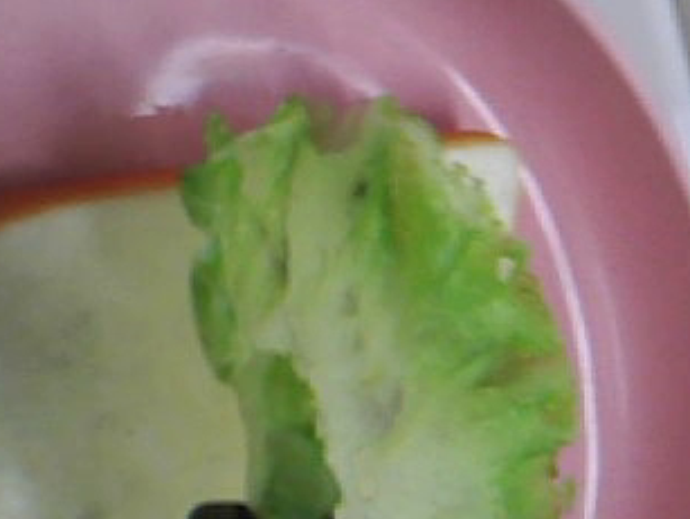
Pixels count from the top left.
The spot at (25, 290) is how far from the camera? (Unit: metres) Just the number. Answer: 0.140
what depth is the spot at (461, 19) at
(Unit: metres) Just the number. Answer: 0.188
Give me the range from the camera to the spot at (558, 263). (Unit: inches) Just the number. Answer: 8.5
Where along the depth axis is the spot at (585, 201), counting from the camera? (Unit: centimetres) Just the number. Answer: 21.0
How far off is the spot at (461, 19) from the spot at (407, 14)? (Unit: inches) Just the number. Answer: 0.4
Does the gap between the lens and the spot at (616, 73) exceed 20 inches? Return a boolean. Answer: false
